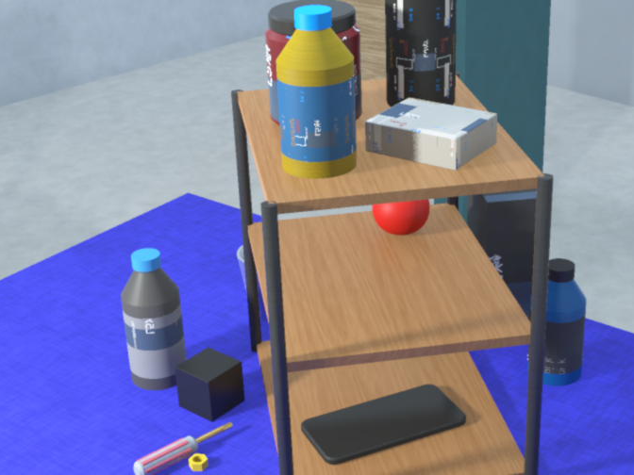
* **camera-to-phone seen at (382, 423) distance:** 1121 millimeters
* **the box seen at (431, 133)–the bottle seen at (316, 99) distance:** 105 millimeters
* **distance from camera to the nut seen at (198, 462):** 1106 millimeters
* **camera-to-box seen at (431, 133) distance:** 949 millimeters
